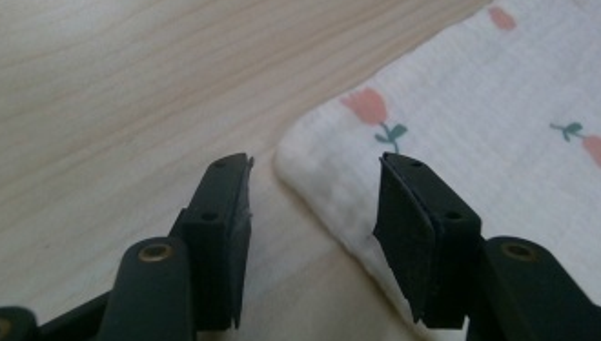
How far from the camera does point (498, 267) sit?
0.066m

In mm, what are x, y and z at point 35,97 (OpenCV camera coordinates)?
(-79, -22, 112)

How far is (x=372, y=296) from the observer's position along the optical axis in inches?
4.45

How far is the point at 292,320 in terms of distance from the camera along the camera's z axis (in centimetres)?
10.4

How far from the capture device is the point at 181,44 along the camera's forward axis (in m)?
0.136

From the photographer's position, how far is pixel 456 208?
0.076 m

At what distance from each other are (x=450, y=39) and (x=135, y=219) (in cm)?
15.1

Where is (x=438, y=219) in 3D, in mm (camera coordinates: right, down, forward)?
(24, 9, 73)

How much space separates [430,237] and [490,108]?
0.363 feet

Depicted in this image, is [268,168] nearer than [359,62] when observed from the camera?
Yes

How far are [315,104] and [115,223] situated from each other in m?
0.076

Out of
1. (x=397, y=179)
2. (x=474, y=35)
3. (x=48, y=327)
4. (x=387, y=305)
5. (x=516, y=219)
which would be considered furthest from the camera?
(x=474, y=35)

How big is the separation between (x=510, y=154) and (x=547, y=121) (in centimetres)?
3.1

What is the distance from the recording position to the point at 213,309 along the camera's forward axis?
7.4cm

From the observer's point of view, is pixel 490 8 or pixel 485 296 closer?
pixel 485 296

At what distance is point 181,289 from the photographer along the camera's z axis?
2.37 inches

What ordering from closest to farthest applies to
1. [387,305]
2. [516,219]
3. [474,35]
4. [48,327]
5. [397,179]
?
[48,327], [397,179], [387,305], [516,219], [474,35]

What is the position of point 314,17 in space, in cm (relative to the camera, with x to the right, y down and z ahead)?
(0.5, -6.3, 16.1)

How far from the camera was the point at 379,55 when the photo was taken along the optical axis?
16.1cm

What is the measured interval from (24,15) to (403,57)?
0.458 ft

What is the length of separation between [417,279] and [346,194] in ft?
0.146

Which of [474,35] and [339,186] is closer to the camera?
[339,186]

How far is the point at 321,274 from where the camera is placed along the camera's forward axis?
0.367 ft
